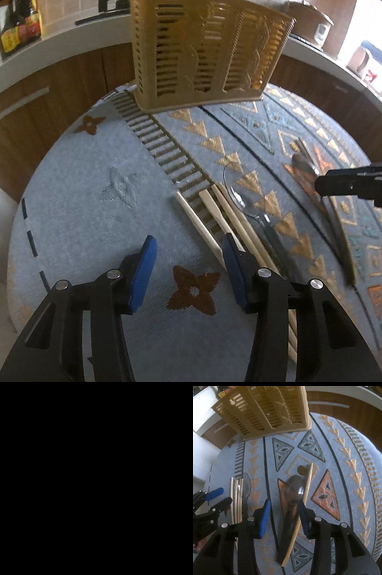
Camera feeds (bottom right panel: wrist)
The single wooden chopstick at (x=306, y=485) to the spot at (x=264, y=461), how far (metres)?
0.098

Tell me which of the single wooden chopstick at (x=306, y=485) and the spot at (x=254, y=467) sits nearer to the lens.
single wooden chopstick at (x=306, y=485)

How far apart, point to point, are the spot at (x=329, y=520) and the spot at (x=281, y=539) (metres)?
0.084

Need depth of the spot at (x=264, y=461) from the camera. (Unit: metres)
0.176

